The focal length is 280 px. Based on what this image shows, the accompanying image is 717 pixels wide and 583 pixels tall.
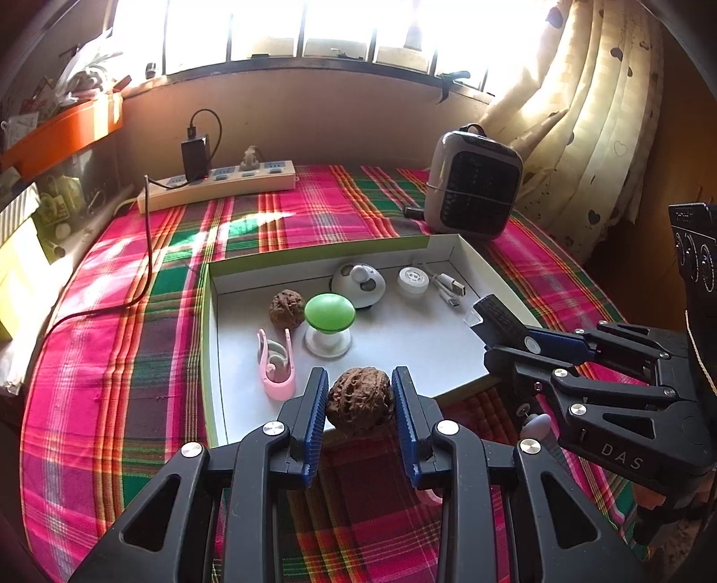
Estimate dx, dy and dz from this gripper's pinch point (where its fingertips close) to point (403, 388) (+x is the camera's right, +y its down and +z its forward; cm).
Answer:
(1.7, -0.3, -3.0)

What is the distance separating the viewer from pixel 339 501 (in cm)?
12.4

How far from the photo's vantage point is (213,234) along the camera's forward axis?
0.918 ft

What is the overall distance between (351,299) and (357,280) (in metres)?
0.016

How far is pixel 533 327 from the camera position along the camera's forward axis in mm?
146

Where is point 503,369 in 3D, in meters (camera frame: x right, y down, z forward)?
(0.079, 0.035, 0.134)

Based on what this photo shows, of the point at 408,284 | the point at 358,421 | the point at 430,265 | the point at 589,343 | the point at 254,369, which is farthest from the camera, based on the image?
the point at 430,265

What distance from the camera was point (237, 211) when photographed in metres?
0.319

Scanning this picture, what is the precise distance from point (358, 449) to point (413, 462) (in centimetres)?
9.0

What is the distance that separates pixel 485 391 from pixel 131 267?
36.0cm

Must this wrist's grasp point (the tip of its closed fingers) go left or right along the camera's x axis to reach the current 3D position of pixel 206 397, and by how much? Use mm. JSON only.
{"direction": "left", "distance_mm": 79}

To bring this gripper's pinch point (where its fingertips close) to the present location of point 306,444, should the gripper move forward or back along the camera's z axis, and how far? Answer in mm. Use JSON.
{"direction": "back", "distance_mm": 57}

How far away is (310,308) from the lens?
178 mm

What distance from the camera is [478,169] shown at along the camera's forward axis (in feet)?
0.874

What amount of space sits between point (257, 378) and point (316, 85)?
0.519 meters

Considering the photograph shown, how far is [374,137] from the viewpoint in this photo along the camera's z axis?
19.62 inches

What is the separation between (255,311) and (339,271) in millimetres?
76

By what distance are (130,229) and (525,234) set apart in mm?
615

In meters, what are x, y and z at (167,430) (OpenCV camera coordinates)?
(-0.122, 0.080, 0.132)

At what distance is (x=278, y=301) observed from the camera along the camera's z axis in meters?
0.190

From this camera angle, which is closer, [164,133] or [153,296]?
[153,296]

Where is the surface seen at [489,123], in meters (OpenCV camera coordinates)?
(0.276, -0.382, 0.444)

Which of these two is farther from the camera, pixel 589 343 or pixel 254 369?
pixel 254 369

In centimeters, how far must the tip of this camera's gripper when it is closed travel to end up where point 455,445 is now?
6.8

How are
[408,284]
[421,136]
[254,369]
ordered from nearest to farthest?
[254,369], [408,284], [421,136]

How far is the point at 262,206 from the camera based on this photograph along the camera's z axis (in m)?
0.333

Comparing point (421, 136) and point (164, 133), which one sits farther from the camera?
point (421, 136)
